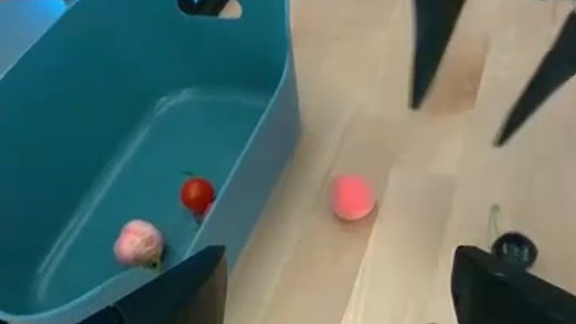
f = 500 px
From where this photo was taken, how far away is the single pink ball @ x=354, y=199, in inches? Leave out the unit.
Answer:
13.4
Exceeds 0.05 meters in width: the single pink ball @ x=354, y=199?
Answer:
no
